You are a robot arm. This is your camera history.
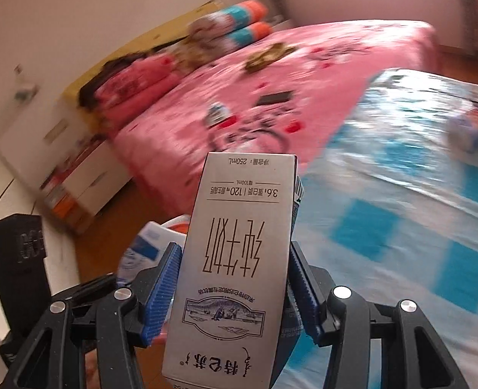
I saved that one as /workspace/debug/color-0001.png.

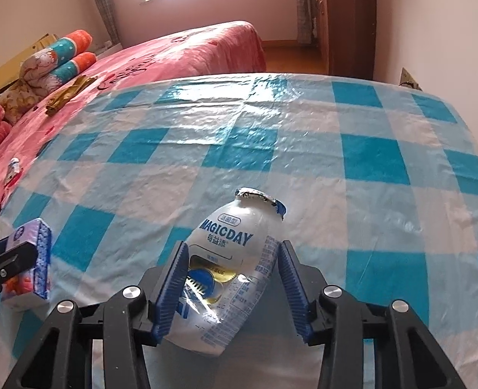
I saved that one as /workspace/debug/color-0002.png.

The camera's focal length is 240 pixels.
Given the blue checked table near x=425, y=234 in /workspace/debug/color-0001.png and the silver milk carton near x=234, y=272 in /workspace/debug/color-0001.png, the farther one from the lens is the blue checked table.
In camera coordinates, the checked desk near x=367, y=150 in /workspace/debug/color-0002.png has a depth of 17.3 centimeters.
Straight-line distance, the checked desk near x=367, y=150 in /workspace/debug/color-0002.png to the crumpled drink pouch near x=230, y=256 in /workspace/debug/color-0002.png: 14.5 centimeters.
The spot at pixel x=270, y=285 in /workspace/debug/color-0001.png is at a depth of 9.9 centimeters.
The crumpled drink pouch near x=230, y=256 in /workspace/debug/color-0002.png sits 11.0 centimeters from the camera.
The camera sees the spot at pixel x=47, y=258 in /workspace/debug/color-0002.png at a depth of 13.8 centimeters.
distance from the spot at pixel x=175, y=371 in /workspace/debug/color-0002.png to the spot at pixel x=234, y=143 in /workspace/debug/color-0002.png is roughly 17.7 centimeters
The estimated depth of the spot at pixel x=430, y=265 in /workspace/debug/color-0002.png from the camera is 10.5 centimeters.
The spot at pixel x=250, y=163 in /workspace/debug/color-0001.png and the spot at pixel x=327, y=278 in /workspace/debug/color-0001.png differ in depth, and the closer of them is the spot at pixel x=327, y=278 in /workspace/debug/color-0001.png.
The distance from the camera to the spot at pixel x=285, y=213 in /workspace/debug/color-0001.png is 11.4 centimeters.
